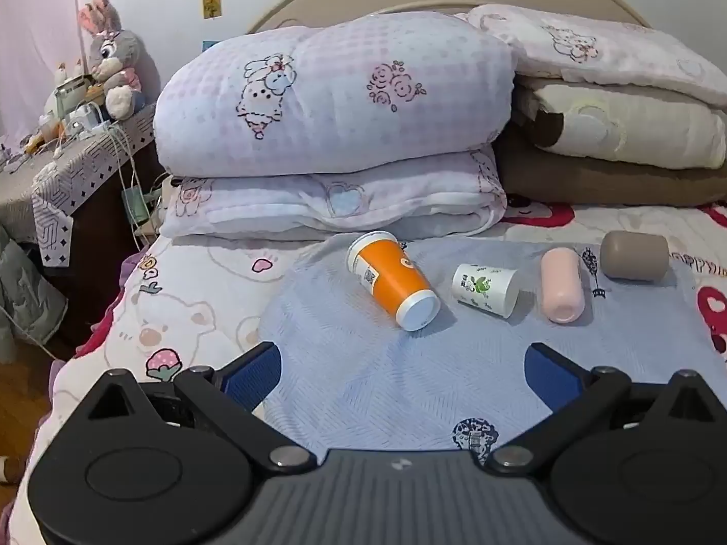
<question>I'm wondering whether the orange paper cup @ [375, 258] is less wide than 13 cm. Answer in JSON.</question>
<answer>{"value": true}</answer>
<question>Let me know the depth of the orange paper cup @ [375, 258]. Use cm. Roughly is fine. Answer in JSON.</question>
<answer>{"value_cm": 51}</answer>
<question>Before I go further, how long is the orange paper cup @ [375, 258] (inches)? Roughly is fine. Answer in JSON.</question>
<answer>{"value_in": 6}</answer>
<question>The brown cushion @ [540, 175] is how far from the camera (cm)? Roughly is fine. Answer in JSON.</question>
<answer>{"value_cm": 70}</answer>
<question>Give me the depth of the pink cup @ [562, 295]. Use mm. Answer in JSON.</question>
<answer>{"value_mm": 464}</answer>
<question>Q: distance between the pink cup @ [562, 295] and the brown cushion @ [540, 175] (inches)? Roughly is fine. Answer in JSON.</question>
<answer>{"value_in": 13}</answer>
